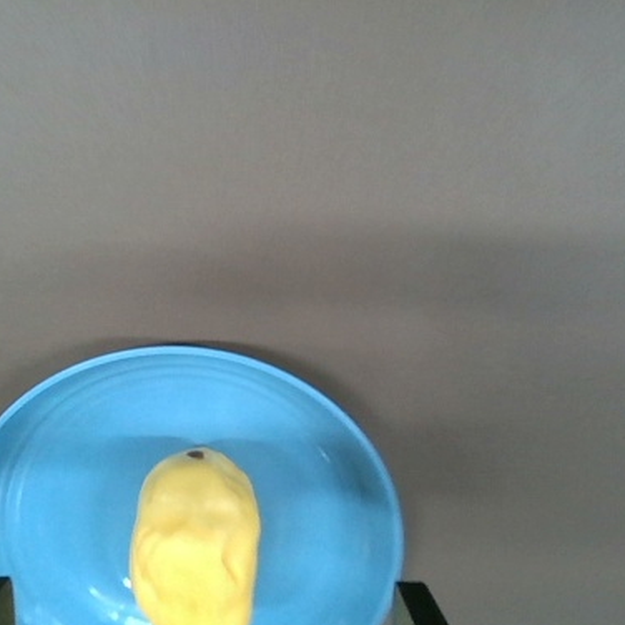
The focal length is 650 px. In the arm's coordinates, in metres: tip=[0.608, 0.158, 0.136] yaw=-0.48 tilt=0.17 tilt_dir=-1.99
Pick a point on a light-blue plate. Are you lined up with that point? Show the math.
Light-blue plate: at (45, 507)
Going straight down, the gripper lands at: (220, 420)
Gap right in the image ≈ -0.079 m
Gap up in the image ≈ -0.041 m
Image right, in the arm's axes = (cos(yaw), sin(yaw)) = (cos(-0.48), sin(-0.48)) = (0.887, -0.462)
Image up, in the arm's axes = (-sin(yaw), cos(yaw)) = (0.462, 0.887)
Move = gap right × image right + gap up × image up = -0.079 × (0.887, -0.462) + (-0.041) × (0.462, 0.887) = (-0.089, 0.000) m
Target = tip + move = (0.608, 0.158) + (-0.089, 0.000) = (0.519, 0.158) m
Length of the move = √((-0.089)² + 0.000²) = 0.089 m
Lined up (within 0.02 m)? 0.089 ≥ 0.02, so no
